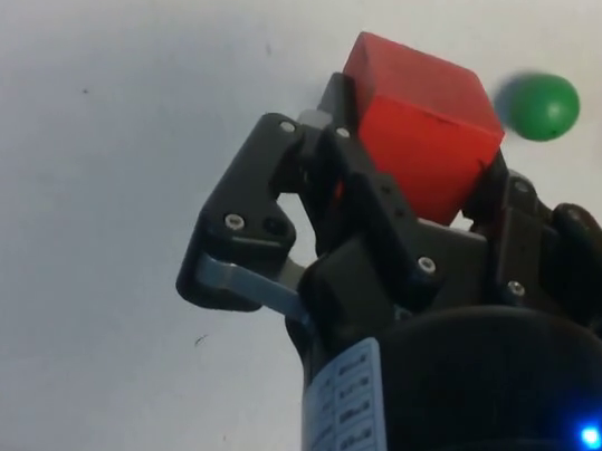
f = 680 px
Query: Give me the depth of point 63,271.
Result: 498 millimetres
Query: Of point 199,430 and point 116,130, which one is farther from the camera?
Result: Point 199,430
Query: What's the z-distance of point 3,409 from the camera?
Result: 574 millimetres
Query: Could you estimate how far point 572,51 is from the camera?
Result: 433 millimetres
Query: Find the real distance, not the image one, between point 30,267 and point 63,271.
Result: 22 millimetres
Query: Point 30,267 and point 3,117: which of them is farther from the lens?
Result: Point 30,267
